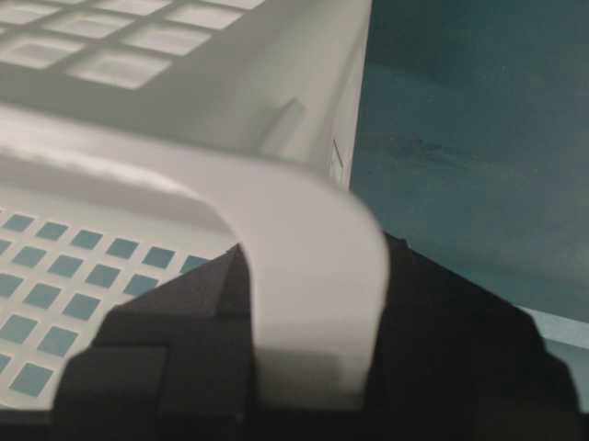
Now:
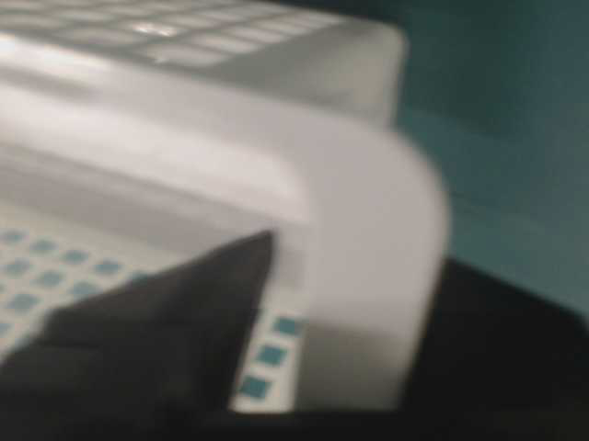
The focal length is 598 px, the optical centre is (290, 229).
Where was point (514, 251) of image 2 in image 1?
[506, 197]
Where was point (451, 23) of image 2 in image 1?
out of view
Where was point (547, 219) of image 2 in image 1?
[537, 164]
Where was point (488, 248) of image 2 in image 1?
[480, 196]
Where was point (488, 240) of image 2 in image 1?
[480, 188]
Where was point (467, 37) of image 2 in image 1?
out of view
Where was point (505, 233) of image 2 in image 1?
[497, 181]
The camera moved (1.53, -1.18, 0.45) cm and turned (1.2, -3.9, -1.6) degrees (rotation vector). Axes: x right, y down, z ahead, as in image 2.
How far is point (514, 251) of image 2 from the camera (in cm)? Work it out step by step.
Same point in image 1: (506, 197)
Lens distortion: small
Corrected for the turn = (506, 197) rotated by (-1.2, 3.9, 1.6) degrees = (554, 216)
Disparity in x = 554 - 514 = 40 px
Pixels from centre = 554 - 290 = 264 px
Depth = (focal length × move right - pixels from centre × move ahead) / disparity = (598 × 1.53 - 264 × 0.45) / 40 = (914.94 - 118.8) / 40 = 796.14 / 40 = 19.9 cm
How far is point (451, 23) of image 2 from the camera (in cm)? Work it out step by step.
Same point in image 1: out of view, so can't triangulate
Estimated depth ≈ 17.4 cm
